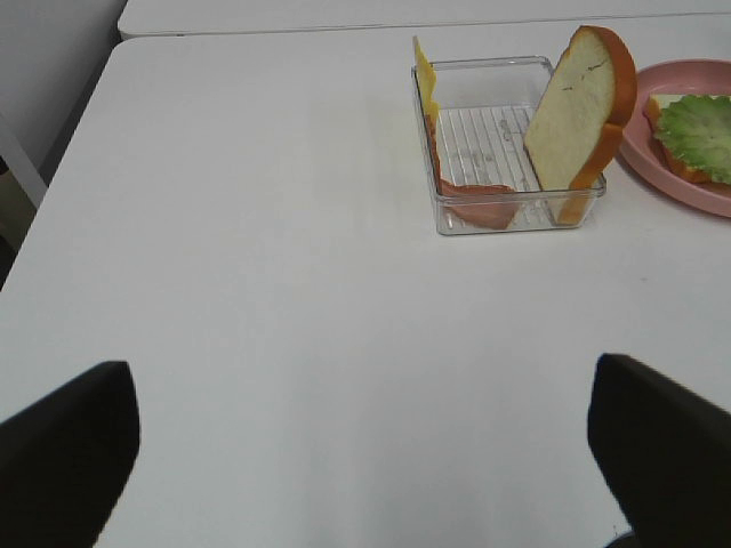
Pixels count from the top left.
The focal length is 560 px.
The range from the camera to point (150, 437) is 36.8 cm.
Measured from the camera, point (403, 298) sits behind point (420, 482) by 8.8 cm.
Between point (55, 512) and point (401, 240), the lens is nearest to point (55, 512).
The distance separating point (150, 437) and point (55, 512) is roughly 30.2 cm.
